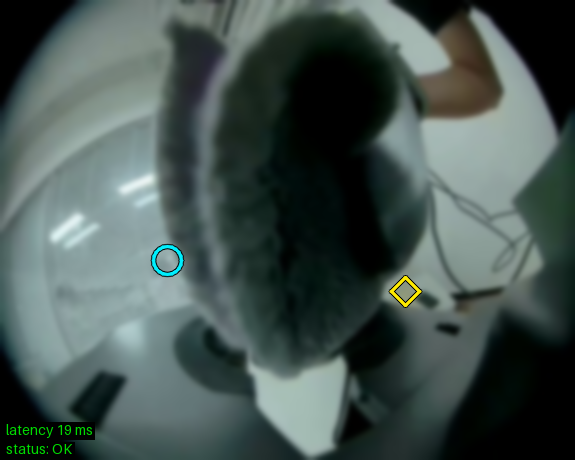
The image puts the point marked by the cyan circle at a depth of 51 cm.
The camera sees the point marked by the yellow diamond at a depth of 54 cm.
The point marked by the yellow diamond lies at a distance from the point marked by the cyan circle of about 120 cm.
